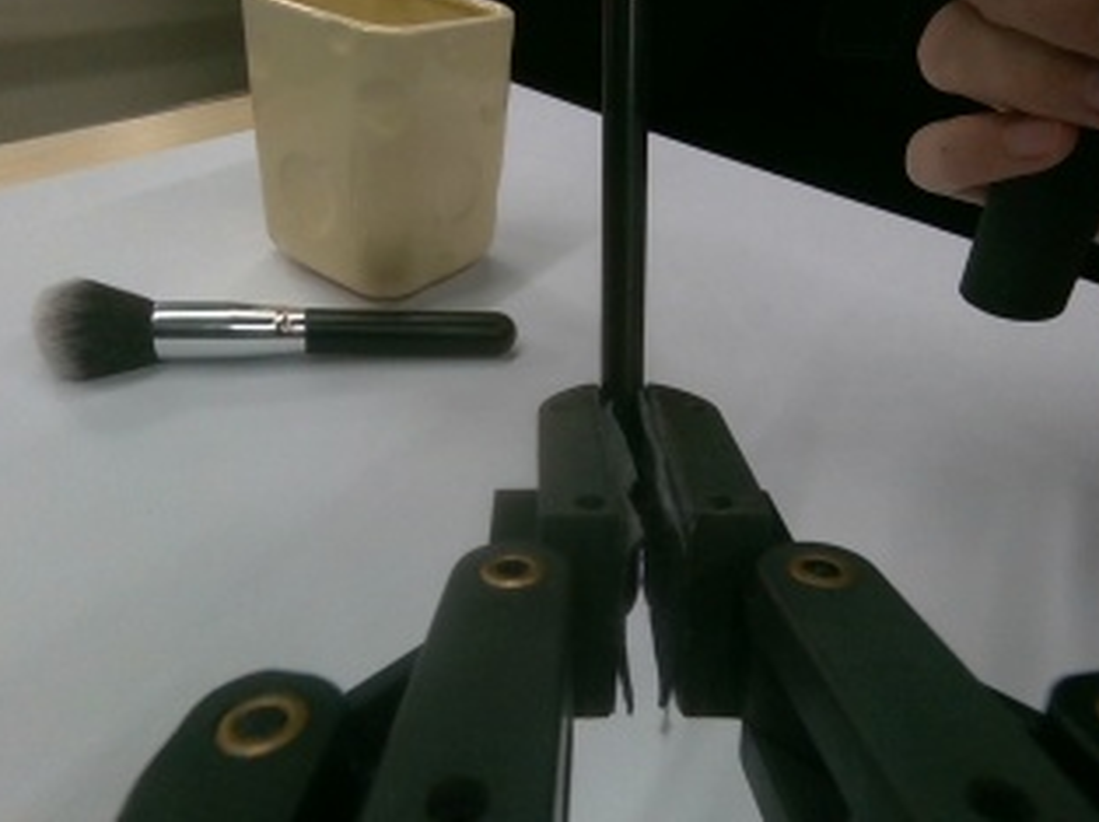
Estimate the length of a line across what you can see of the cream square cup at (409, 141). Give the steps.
Actual span ≈ 9.6 cm
Edges: (257, 141), (502, 141)
Span in the image = 502 - 257 = 245 px
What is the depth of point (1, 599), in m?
0.19
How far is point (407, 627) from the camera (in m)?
0.20
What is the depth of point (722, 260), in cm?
39.2
